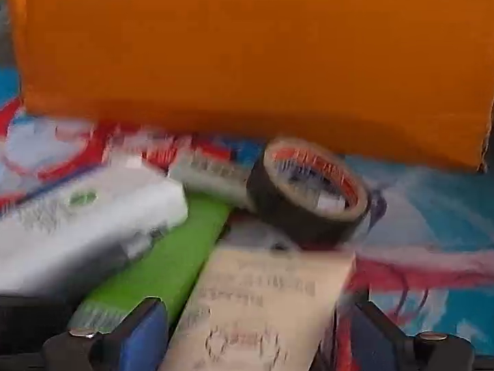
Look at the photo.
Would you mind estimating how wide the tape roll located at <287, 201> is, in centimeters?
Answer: 5.0 cm
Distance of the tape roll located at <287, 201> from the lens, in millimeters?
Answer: 207 mm
